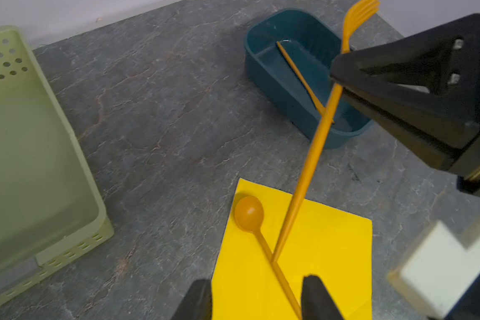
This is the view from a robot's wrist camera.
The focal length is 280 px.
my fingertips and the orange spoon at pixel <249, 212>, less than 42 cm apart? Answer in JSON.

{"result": true}

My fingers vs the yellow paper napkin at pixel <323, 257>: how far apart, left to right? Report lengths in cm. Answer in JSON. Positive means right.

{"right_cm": 9.8}

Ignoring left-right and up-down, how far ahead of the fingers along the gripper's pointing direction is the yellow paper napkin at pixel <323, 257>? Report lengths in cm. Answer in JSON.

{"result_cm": 20.6}

